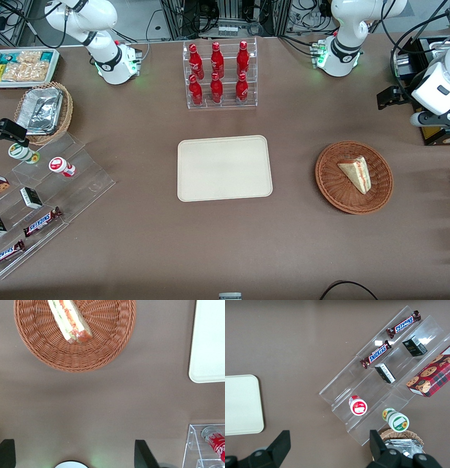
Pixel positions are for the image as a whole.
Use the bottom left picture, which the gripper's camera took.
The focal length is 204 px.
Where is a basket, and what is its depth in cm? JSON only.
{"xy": [106, 328], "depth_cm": 53.7}
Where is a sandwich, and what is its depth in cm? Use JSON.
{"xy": [70, 315], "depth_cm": 44.4}
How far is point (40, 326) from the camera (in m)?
0.540
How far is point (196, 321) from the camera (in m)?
0.538
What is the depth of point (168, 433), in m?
0.672
